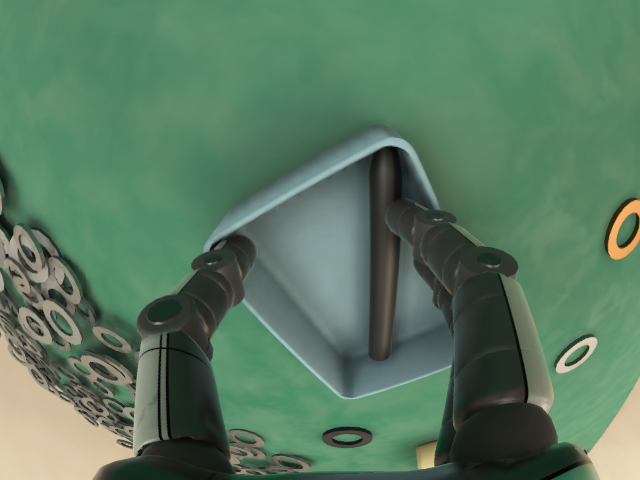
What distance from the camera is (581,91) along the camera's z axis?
0.356 feet

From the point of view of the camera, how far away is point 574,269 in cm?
16.6

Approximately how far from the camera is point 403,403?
0.821ft

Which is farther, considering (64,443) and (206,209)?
(64,443)

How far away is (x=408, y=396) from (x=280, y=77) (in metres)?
0.270

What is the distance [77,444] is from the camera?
20.82 inches

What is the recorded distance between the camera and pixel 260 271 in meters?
0.163

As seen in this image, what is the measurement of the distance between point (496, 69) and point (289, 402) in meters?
0.302

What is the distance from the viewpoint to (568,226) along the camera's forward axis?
0.150 m

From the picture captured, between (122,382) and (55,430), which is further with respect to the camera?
(55,430)

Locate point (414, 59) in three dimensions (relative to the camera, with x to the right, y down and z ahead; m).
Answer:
(0.044, -0.083, 0.116)

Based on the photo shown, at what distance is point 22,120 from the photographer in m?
0.129

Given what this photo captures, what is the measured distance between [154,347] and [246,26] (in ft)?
0.444

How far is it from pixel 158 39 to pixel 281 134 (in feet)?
0.280

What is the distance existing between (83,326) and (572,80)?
44.2cm

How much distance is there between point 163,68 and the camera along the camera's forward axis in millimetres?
121

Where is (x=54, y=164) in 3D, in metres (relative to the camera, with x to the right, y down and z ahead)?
(-0.187, -0.053, 0.147)

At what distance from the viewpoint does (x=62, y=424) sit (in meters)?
0.524

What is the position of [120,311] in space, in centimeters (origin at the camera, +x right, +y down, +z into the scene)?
(-17.1, 6.1, 21.1)

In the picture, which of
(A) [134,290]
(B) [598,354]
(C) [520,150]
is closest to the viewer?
(C) [520,150]

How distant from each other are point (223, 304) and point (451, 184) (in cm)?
12.4

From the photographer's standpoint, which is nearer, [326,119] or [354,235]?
[326,119]

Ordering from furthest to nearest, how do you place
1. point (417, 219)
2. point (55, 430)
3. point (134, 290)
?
point (55, 430) → point (134, 290) → point (417, 219)
